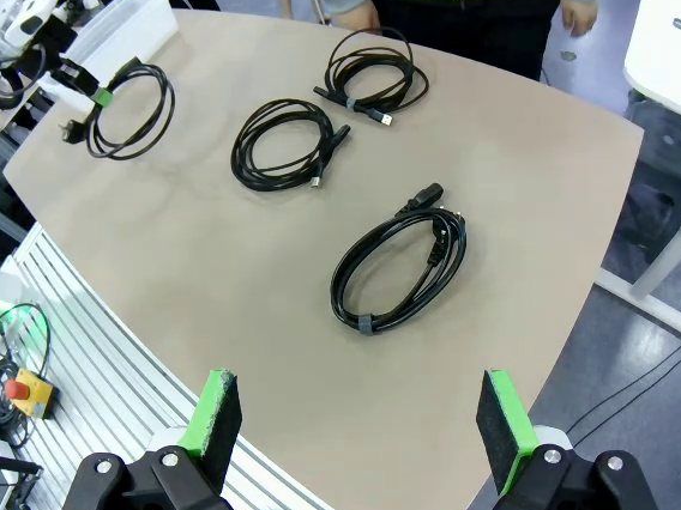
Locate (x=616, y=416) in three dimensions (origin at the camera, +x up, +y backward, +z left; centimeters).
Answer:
(-46.6, -103.7, -80.8)

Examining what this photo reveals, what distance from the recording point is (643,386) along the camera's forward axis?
1046mm

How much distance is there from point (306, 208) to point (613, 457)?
0.483m

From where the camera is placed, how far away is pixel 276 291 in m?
0.502

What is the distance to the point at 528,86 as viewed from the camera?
547 mm

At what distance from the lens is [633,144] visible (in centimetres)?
46.9

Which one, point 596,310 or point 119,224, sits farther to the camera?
point 596,310

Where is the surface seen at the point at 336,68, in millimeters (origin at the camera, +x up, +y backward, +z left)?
(296, -652, 7)

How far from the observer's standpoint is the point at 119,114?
0.774 m

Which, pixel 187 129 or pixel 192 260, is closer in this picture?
pixel 192 260

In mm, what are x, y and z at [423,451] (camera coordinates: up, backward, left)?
(-189, -385, -80)

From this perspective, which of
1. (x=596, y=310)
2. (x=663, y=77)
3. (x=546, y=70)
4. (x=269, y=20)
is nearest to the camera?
(x=663, y=77)

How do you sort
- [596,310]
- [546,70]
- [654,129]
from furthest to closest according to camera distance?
[546,70] > [596,310] > [654,129]

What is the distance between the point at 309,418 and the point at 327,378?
46 millimetres

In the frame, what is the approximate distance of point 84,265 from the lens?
612 millimetres

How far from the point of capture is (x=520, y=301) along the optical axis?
426 mm

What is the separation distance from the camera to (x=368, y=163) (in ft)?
1.809

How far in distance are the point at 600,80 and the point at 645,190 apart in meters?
0.791

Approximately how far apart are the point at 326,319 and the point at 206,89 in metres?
0.495

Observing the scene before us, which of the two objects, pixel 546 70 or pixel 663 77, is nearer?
pixel 663 77

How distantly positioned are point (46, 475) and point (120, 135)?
0.675 m

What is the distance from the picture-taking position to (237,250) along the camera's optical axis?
0.542m

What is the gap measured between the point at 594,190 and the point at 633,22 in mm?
2103
